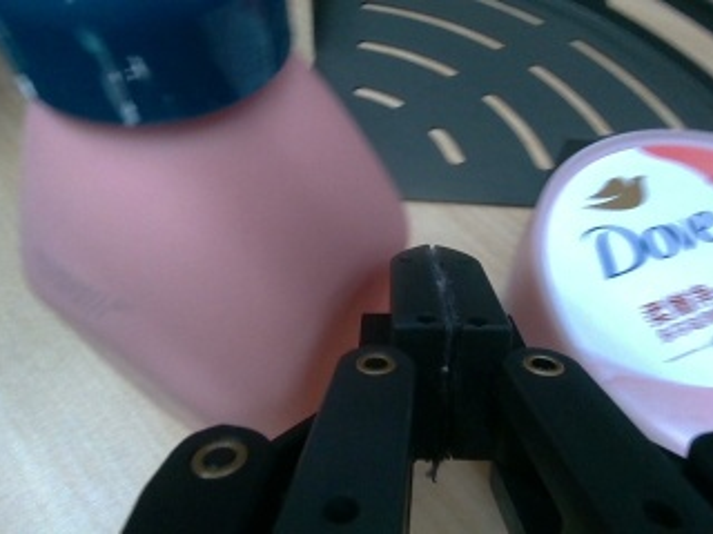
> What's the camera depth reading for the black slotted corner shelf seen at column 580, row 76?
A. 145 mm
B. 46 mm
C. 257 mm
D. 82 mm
C.
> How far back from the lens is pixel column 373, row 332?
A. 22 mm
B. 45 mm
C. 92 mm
C.
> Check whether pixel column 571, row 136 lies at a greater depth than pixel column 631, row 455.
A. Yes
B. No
A.
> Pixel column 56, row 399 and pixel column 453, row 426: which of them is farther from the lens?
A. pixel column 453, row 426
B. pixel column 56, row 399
B.
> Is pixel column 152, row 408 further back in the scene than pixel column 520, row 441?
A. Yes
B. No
A.
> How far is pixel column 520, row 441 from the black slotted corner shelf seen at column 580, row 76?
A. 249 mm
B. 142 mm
A.
